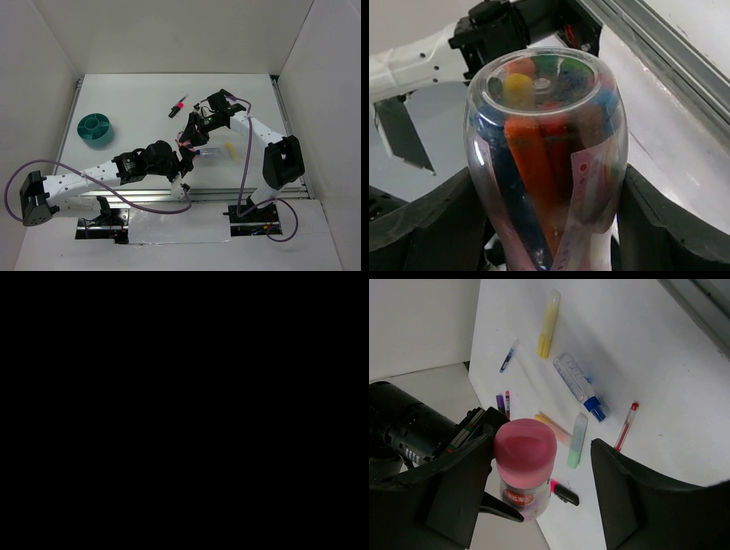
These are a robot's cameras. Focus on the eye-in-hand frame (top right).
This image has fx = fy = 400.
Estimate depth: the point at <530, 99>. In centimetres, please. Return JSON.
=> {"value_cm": 10.8}
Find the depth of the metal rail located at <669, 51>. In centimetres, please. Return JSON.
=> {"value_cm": 36.8}
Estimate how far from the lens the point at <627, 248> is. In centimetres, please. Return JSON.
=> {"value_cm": 10.5}
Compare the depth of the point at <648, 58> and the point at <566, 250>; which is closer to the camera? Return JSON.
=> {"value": "point at <566, 250>"}
